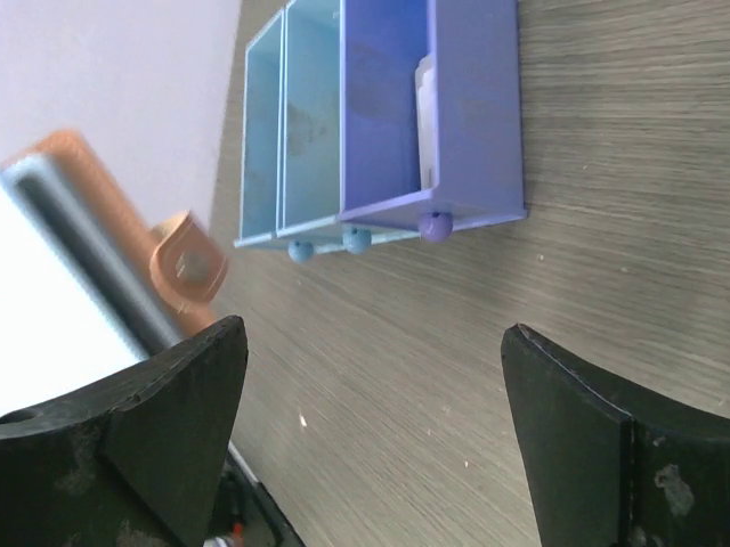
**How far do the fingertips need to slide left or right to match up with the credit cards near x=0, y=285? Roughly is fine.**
5 in left

